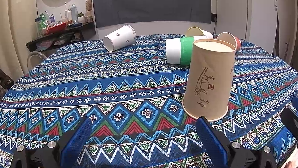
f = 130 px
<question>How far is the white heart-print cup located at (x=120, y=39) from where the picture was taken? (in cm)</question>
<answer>38.0 cm.</answer>
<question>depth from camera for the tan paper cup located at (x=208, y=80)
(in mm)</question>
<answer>122 mm.</answer>
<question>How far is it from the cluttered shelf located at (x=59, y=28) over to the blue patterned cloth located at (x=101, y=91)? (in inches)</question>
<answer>40.9 in.</answer>
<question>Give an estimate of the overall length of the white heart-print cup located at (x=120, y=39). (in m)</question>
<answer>0.109 m.</answer>
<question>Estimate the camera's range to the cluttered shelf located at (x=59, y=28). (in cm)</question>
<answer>87.8 cm.</answer>
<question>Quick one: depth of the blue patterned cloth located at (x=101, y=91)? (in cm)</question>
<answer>21.3 cm.</answer>
